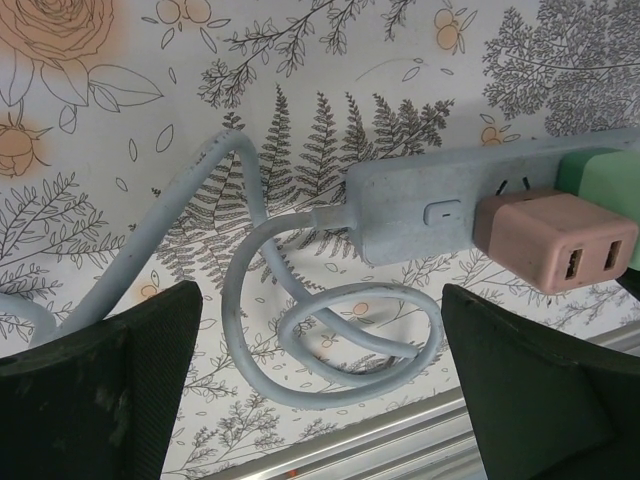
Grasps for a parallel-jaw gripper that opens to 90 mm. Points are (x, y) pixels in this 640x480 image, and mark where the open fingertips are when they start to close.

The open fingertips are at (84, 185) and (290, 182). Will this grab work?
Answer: No

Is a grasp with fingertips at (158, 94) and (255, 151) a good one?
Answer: No

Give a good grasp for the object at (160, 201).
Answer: [[108, 179], [214, 232]]

